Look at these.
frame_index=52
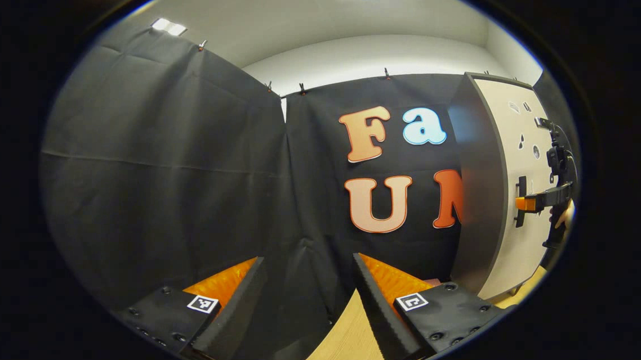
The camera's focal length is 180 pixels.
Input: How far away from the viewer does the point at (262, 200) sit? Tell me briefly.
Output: About 68.8 cm from the camera.
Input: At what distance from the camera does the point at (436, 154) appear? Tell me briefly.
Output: 74.5 cm or so.
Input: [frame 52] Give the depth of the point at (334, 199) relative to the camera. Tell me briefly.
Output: It's about 94.1 cm away.
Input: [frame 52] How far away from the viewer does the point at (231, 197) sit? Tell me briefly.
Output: Depth: 54.3 cm.
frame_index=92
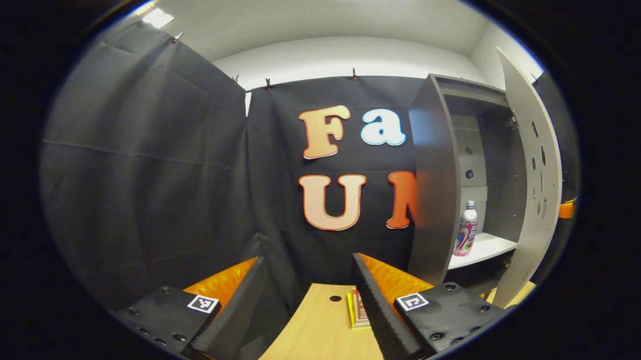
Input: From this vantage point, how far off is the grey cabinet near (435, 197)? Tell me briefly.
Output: The depth is 48.9 cm.
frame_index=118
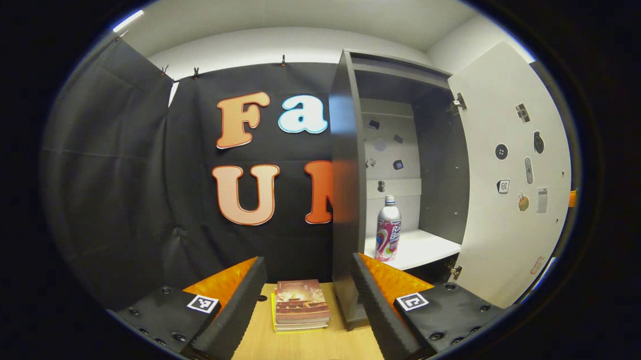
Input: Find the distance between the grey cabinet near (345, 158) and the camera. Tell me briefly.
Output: Estimated at 44.5 cm.
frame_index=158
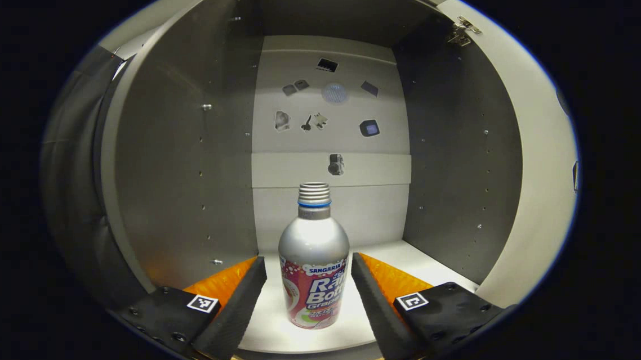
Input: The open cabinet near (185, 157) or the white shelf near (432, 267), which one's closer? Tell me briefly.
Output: That's the open cabinet.
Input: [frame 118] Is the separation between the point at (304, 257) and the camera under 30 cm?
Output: nope
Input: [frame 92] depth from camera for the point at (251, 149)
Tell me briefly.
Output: Close to 91.9 cm.
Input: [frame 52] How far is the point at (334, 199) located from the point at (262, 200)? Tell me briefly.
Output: Approximately 39.8 cm.
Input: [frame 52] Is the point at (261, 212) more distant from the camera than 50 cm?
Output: yep
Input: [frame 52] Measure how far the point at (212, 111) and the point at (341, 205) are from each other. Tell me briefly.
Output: It comes to 77.1 cm.
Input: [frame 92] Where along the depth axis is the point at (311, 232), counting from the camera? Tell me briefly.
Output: About 90.2 cm from the camera.
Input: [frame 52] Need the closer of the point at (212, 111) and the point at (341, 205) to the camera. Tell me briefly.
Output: The closer one is the point at (212, 111).
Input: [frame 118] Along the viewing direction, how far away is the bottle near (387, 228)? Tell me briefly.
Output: It's 42.2 cm away.
